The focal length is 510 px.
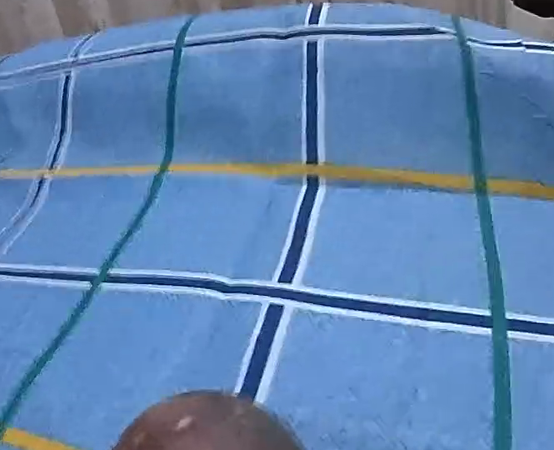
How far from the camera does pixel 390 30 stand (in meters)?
0.245

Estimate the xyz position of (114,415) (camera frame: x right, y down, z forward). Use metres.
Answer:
(-0.051, 0.059, 0.146)

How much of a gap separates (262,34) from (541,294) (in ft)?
0.623

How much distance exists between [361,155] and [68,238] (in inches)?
5.63

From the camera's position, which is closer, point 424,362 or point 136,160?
point 424,362

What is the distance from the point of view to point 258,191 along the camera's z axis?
237 millimetres

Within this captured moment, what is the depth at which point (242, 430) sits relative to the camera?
0.094 meters

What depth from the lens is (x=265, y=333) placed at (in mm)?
168

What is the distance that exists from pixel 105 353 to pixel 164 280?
3.9cm

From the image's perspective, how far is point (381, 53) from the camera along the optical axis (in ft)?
0.787

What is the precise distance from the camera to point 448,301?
170 millimetres

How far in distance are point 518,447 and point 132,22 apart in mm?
1186

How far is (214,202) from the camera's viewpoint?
0.234 metres

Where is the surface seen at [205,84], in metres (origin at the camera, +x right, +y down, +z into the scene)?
(-0.036, -0.077, 0.269)

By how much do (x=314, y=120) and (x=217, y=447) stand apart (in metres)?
0.185

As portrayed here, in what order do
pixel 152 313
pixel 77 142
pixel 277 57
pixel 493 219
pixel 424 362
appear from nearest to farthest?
pixel 424 362, pixel 152 313, pixel 493 219, pixel 277 57, pixel 77 142

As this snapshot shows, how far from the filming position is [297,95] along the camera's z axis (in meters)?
0.251

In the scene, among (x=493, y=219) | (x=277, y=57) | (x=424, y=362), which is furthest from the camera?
(x=277, y=57)

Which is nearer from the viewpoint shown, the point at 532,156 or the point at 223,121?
the point at 532,156

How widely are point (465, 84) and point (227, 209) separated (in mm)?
127

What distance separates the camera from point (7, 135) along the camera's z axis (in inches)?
12.09

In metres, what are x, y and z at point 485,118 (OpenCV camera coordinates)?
(0.096, -0.052, 0.221)

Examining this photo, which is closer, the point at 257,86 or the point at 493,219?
the point at 493,219
